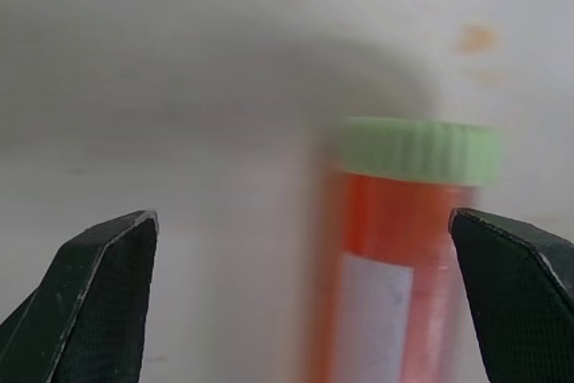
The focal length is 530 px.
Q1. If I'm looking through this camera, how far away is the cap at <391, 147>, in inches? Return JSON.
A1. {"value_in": 4.8}

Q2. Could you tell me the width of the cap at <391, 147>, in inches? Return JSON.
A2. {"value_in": 0.5}

